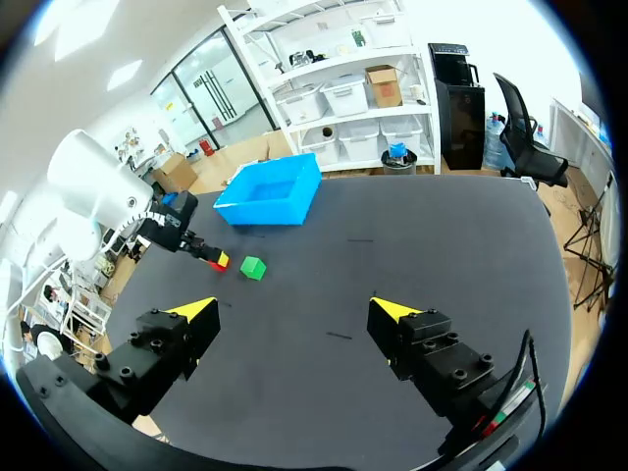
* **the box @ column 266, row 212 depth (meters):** 0.423
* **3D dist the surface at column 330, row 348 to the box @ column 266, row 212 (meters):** 0.288
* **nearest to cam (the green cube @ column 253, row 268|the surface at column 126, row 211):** surface at column 126, row 211
